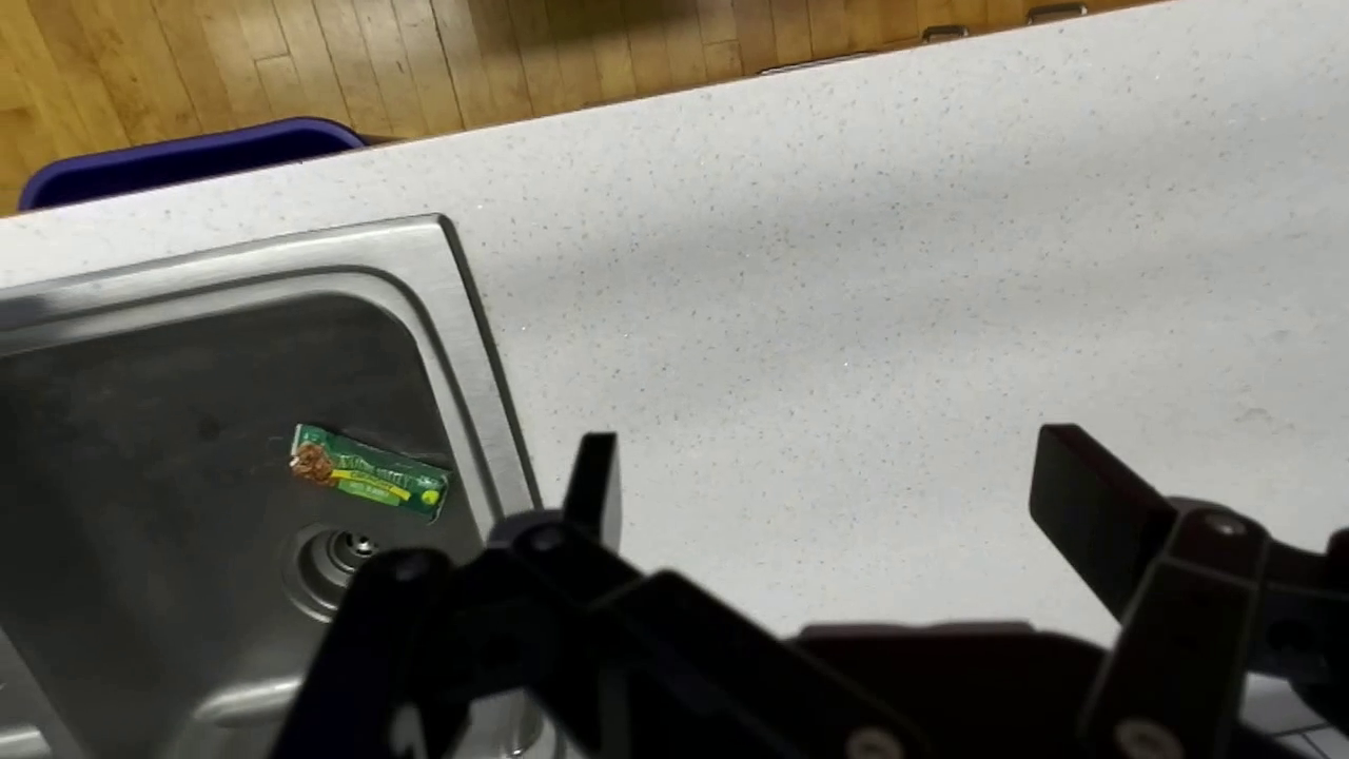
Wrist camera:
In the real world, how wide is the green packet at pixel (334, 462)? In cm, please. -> About 4.3 cm.
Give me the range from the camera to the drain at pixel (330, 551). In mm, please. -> About 748 mm.
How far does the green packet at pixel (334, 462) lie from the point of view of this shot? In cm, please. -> About 64.7 cm.
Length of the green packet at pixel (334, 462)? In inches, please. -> About 5.2 in.
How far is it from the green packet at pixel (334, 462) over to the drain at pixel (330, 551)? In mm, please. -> About 149 mm.
